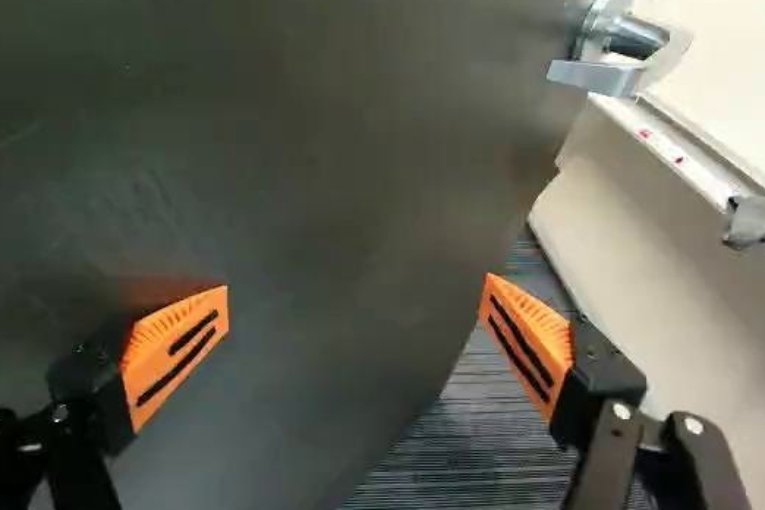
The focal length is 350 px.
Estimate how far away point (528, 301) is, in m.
0.15
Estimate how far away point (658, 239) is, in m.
0.94
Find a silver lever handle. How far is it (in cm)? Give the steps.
Position in the image: (611, 30)
Edge pixels: (584, 22), (660, 77)
Size in the image = √((660 - 584)² + (77 - 22)²) = 94 px
Physical size ≈ 7.4 cm
Distance = focal length × physical size / size in the image = 350 × 7.4 / 94 = 27.6 cm
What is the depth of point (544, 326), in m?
0.13
